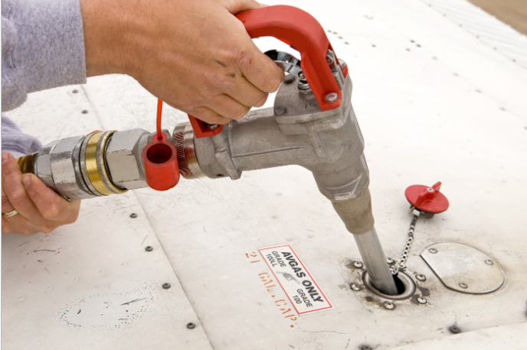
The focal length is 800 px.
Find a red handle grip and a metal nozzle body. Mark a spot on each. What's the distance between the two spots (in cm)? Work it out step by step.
Red handle grip: pixel (299, 40), depth ≈ 65.7 cm
Metal nozzle body: pixel (237, 155), depth ≈ 72.8 cm
Difference across the image ≈ 10.9 cm
Depth difference = 72.8 − 65.7 = 7.1 cm
Straight-line distance = √(difference across the image² + depth difference²) = √(10.9² + 7.1²) = 13.0 cm
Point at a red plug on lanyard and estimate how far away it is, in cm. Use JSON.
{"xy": [161, 160], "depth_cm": 74.5}
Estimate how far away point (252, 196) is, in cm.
92.8
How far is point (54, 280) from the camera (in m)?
0.79
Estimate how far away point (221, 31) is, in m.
0.65
